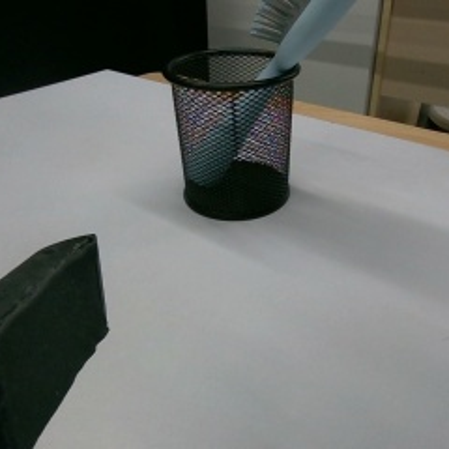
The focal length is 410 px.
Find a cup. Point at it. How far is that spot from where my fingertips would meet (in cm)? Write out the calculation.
Where the fingertips would meet: at (285, 247), depth ≈ 11.2 cm
Cup: at (232, 107), depth ≈ 24.3 cm
Ahead = object depth - fingertip depth = 24.3 - 11.2 = 13.1 cm
Right of the fingertips ≈ -2.1 cm
Down from the fingertips ≈ -7.6 cm
Distance = sqrt(ahead^2 + right^2 + down^2) = sqrt(13.1^2 + (-2.1)^2 + (-7.6)^2) = 15.3 cm
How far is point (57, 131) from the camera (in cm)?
43.7
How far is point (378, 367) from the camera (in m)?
0.19
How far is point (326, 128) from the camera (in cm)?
42.9
